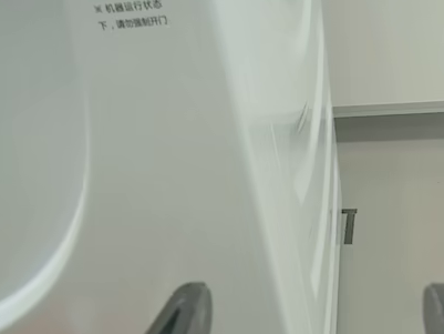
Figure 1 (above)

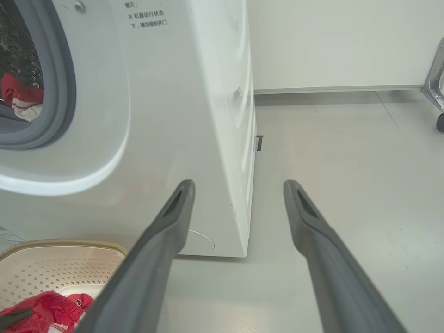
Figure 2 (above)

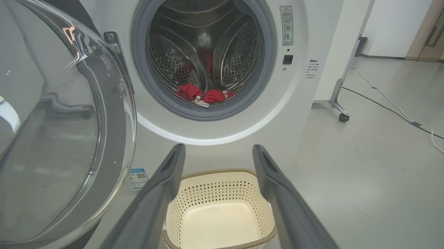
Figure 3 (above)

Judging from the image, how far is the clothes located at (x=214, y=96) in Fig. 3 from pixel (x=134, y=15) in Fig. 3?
25.4 centimetres.
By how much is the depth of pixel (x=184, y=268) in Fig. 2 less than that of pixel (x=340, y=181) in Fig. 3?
18.5 centimetres.
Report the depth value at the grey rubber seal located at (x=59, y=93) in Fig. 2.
21.9 centimetres.
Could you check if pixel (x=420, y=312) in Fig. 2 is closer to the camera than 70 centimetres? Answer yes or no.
Yes.
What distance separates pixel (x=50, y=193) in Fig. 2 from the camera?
32.4 centimetres.
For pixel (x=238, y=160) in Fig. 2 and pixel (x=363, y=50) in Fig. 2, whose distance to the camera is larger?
Pixel (x=363, y=50) in Fig. 2.
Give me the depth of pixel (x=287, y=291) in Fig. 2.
37.8 centimetres.
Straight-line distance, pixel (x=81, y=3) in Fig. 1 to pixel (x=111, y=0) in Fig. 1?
1.1 centimetres.
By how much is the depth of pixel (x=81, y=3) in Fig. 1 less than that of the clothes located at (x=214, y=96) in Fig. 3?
25.8 centimetres.
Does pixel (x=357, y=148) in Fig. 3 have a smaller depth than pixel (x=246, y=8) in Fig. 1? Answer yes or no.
No.
